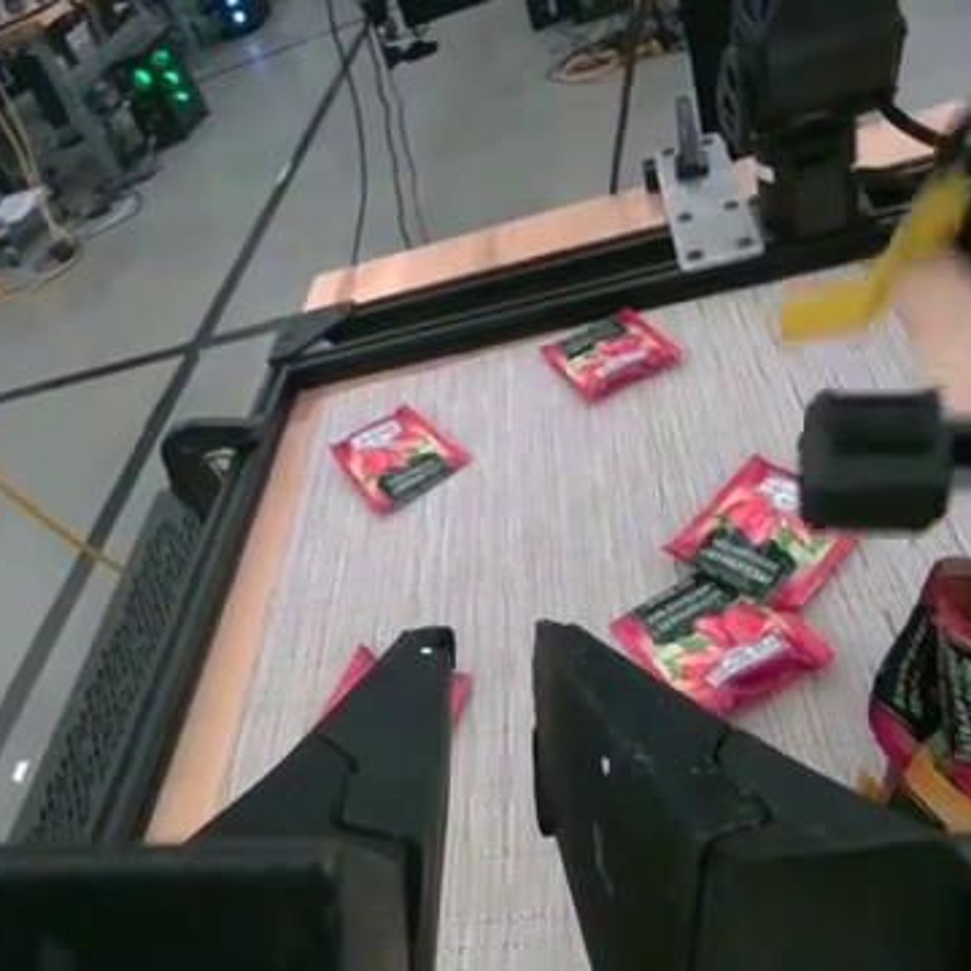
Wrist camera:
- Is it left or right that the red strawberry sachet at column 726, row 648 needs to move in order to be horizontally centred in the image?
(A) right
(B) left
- (B)
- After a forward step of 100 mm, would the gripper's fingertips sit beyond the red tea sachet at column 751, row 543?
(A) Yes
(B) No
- (B)
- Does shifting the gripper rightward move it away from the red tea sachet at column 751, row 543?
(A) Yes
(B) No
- (B)
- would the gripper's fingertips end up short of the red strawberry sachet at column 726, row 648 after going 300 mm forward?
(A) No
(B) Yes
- (A)
